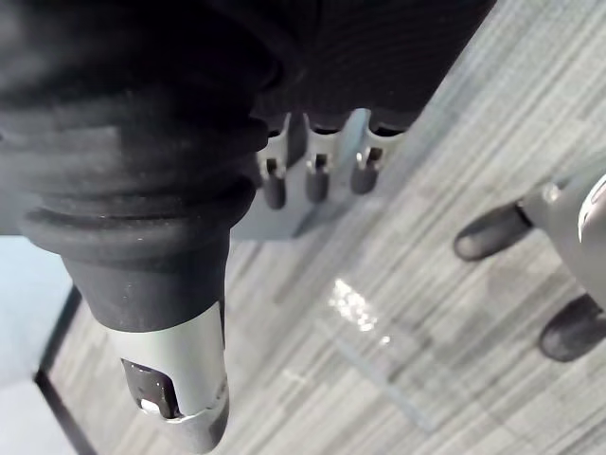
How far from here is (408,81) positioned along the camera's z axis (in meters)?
0.079

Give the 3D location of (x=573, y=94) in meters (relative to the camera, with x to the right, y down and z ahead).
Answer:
(0.430, -0.222, 0.425)

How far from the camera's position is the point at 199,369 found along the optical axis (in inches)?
2.81

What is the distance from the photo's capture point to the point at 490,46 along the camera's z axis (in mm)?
472

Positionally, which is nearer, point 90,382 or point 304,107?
point 304,107

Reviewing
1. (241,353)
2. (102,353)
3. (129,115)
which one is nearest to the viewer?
(129,115)

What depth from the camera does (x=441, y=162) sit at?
51.3 centimetres

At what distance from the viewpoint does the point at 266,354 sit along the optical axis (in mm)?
699

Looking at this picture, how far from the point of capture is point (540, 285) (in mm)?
458

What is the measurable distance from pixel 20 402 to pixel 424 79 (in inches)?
60.41

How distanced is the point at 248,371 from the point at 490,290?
22.44 inches

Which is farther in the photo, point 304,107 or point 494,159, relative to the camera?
point 494,159

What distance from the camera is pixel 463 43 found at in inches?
2.71

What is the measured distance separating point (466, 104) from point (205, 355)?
589 millimetres

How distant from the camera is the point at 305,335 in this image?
649 millimetres

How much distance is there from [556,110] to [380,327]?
18.48 inches

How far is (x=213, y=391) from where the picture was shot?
0.254 feet

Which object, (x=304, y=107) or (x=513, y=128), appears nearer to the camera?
(x=304, y=107)

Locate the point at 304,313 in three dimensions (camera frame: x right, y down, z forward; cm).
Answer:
(2.3, 17.1, 64.9)

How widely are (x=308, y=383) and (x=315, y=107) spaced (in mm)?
675

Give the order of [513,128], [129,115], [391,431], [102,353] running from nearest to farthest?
[129,115]
[513,128]
[391,431]
[102,353]

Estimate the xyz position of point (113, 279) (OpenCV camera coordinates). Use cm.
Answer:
(-3.5, 0.8, 5.5)

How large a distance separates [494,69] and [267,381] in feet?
2.575
